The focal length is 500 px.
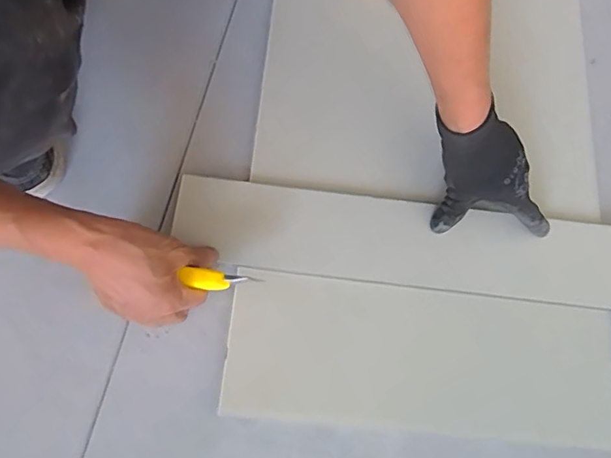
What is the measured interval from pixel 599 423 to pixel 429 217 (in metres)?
0.25

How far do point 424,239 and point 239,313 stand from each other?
0.20 m

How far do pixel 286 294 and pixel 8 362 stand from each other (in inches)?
10.43

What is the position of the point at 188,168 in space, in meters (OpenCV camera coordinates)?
(-0.124, -0.064, 0.528)

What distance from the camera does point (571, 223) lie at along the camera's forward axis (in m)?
0.52

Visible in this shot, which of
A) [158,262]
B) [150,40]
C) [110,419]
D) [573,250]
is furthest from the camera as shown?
[150,40]

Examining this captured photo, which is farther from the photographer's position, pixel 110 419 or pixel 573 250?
pixel 573 250

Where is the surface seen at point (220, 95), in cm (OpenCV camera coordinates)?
(-9.6, -15.2, 56.8)

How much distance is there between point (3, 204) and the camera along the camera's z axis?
1.170 feet

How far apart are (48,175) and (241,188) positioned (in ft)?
0.63

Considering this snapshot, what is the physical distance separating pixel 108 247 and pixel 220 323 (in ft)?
0.47

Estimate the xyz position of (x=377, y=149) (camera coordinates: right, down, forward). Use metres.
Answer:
(0.080, -0.089, 0.552)

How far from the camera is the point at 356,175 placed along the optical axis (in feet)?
1.77

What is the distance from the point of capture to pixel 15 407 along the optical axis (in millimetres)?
454

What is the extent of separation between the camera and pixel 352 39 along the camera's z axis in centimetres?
60.2

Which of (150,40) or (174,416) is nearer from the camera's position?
(174,416)

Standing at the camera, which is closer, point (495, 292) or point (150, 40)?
point (495, 292)

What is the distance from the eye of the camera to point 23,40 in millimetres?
213

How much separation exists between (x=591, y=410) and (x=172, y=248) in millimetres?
417

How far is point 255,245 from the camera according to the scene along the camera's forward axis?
20.02 inches

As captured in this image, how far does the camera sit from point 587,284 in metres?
0.50

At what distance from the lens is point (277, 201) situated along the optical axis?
0.52 m

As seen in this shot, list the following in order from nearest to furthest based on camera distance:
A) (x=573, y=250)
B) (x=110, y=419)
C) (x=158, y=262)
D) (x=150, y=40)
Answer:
(x=158, y=262)
(x=110, y=419)
(x=573, y=250)
(x=150, y=40)
